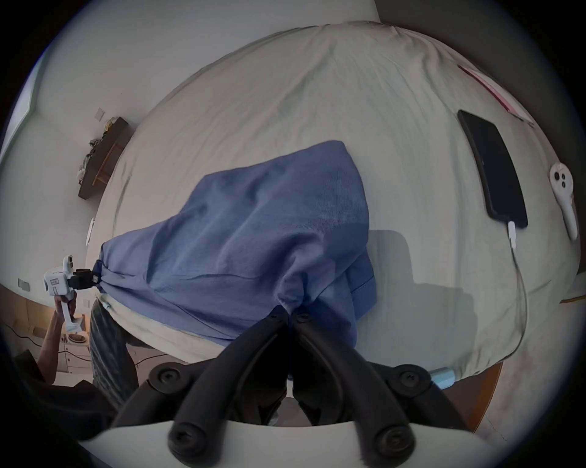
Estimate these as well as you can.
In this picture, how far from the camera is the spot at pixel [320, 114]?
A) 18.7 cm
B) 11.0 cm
A
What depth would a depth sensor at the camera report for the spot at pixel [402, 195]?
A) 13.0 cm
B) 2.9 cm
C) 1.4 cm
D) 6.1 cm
A
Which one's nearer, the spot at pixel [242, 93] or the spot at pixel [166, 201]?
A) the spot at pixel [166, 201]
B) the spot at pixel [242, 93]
A
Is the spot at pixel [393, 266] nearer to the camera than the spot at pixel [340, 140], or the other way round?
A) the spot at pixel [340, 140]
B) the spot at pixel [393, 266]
B
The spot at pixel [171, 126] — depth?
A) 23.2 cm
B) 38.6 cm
B
